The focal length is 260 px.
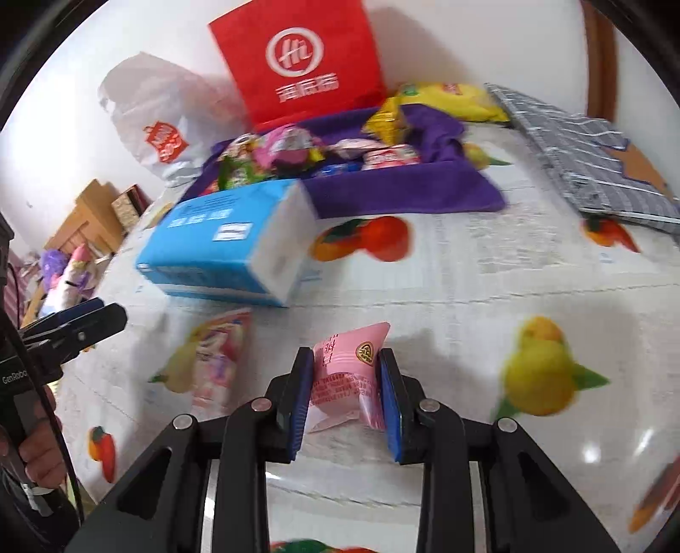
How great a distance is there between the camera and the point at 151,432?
0.462 ft

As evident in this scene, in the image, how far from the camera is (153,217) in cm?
38.3

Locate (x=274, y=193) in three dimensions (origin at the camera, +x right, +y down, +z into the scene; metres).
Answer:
(-0.051, -0.068, 0.173)

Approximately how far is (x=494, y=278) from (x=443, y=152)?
0.411ft

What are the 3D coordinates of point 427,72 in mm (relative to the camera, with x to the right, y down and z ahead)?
(151, -400, 341)

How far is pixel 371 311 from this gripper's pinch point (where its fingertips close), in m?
0.048

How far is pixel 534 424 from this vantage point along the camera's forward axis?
0.320ft

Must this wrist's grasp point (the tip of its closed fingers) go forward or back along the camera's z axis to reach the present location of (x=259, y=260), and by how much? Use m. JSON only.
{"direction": "forward", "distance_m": 0.021}

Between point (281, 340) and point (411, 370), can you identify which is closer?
point (411, 370)

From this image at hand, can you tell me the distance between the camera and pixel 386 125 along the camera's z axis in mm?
250

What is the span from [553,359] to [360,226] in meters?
0.178

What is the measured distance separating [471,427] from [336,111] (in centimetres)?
41.4

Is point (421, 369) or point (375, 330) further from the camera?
point (421, 369)

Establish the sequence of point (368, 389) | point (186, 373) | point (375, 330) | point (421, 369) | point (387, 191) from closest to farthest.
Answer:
1. point (368, 389)
2. point (375, 330)
3. point (421, 369)
4. point (186, 373)
5. point (387, 191)

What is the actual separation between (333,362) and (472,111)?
412mm

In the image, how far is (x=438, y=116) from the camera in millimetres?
274

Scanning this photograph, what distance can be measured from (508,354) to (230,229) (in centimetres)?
19.0

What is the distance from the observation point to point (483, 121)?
0.305 metres

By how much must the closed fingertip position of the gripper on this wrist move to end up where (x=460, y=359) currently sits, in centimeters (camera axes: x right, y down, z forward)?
(6.4, 0.3, 0.6)

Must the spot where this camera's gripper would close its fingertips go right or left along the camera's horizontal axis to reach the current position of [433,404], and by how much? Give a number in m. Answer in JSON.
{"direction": "right", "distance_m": 0.027}

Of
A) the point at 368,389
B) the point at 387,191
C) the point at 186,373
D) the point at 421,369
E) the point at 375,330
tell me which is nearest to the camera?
the point at 368,389

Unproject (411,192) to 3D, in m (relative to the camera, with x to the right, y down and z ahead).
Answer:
(0.055, -0.081, 0.202)

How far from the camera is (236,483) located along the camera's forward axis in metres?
0.043

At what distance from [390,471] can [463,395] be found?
2.18 inches

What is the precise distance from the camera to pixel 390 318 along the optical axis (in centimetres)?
16.2

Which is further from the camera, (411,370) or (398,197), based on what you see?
(398,197)

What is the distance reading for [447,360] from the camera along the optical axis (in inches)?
5.39
